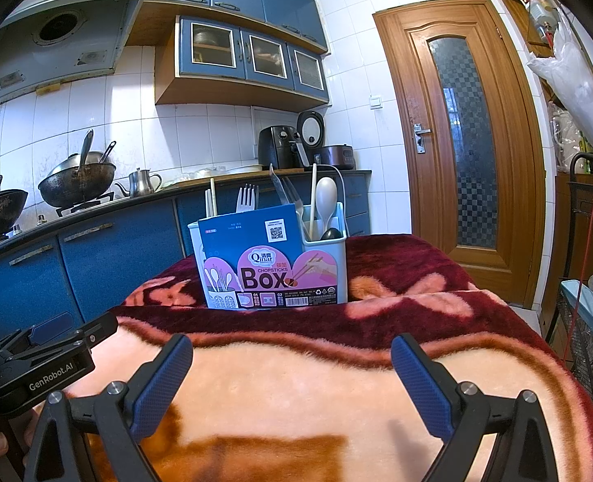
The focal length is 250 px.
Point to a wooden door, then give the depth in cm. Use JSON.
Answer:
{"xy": [461, 144], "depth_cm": 110.3}

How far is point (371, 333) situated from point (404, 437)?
0.383 ft

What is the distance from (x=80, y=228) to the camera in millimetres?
482

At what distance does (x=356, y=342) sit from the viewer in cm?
20.4

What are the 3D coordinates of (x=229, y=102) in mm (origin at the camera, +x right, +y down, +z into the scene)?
(-395, -845, 1313)

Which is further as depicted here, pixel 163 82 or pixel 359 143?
pixel 359 143

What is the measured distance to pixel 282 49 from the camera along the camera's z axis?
1.22 metres

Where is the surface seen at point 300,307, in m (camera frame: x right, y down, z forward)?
(0.005, 0.077, 0.282)

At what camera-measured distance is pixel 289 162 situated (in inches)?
51.24

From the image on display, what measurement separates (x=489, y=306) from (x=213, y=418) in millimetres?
285

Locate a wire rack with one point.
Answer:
(582, 352)

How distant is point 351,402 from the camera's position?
137mm

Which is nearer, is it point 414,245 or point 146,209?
point 414,245

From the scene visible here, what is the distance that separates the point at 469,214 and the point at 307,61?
1.41m

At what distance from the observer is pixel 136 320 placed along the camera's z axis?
28.1 cm

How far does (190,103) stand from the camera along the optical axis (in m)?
1.17

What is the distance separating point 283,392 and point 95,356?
0.23m

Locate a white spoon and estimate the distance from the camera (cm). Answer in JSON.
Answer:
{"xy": [326, 199], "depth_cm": 31.3}

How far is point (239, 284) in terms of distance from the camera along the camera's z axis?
11.31 inches

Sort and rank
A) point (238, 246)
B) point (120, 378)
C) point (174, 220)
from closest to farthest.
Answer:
point (120, 378) → point (238, 246) → point (174, 220)
